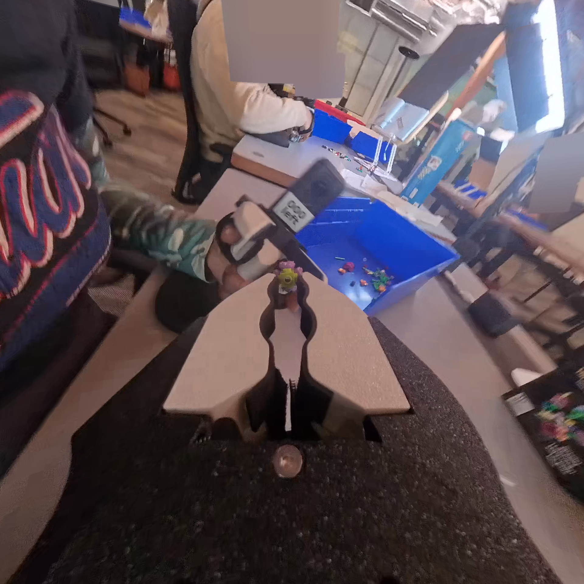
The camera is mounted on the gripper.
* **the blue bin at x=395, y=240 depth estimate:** 533 mm.
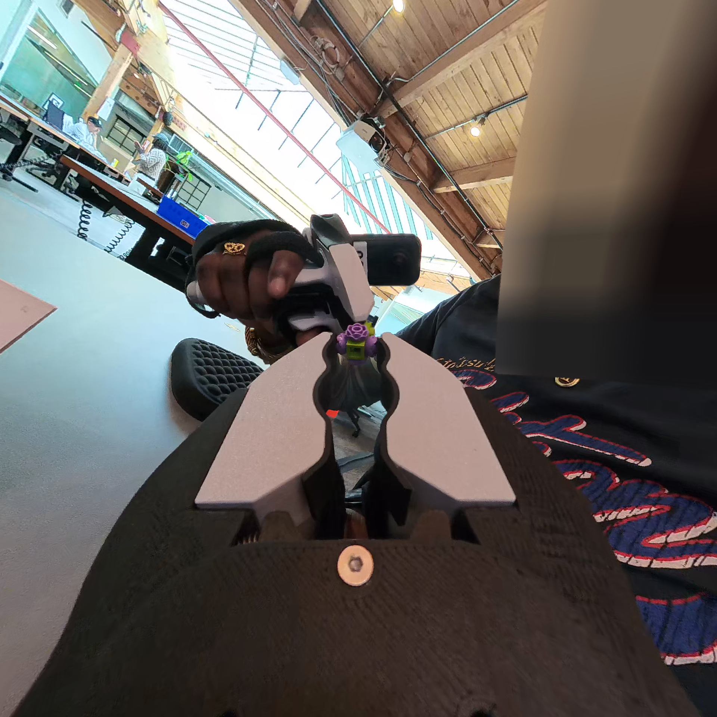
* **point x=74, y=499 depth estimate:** 145 mm.
